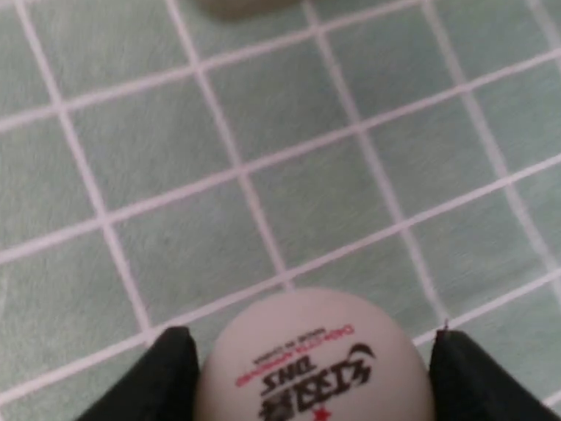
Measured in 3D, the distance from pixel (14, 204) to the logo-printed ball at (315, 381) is 13.7 centimeters.
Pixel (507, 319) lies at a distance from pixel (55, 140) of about 16.3 centimeters.
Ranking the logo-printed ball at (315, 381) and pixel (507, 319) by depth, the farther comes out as pixel (507, 319).
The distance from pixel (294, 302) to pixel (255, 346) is 1.0 centimeters.
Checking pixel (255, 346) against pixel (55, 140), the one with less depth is pixel (255, 346).
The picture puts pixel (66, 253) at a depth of 20.1 centimeters.
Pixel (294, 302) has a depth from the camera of 10.7 centimeters.
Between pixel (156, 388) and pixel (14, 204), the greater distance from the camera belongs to pixel (14, 204).
